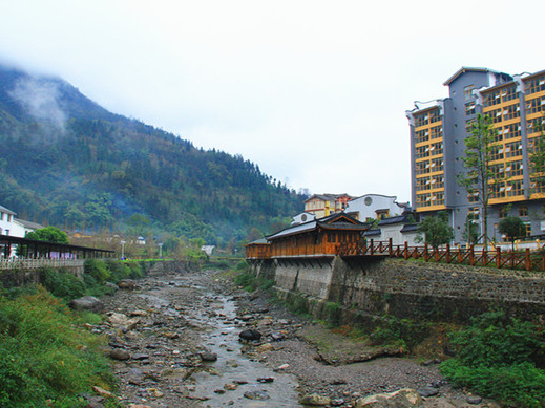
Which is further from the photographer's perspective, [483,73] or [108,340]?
[483,73]

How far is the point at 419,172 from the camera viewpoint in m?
61.7

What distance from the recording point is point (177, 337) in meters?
28.8

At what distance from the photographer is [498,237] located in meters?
52.1

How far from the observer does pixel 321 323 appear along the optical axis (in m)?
29.9

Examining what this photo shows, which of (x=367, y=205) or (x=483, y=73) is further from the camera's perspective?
(x=367, y=205)

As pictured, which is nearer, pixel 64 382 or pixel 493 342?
pixel 64 382

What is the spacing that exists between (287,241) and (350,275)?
1745 centimetres

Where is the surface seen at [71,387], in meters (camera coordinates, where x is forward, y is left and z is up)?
(13.66, 7.11, -6.52)

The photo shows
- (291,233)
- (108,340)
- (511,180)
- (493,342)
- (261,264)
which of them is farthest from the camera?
(261,264)

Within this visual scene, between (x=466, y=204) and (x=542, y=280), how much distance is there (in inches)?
1573

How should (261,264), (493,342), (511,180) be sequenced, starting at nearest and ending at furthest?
(493,342), (511,180), (261,264)

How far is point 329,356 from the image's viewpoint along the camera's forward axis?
22.8m

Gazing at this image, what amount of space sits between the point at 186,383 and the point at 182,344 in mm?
7938

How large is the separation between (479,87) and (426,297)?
43.9 metres

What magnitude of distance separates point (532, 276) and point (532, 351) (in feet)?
11.7

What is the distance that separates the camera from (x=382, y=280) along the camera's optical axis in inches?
1033

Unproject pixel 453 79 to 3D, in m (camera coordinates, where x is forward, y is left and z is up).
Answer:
(58.82, -25.57, 17.78)

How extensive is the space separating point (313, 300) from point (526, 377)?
64.1 feet

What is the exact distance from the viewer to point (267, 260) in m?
62.8

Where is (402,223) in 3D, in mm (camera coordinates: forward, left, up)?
(56887, -17962, -2792)

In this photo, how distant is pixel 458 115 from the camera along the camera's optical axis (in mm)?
58359

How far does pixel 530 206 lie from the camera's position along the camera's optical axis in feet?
161
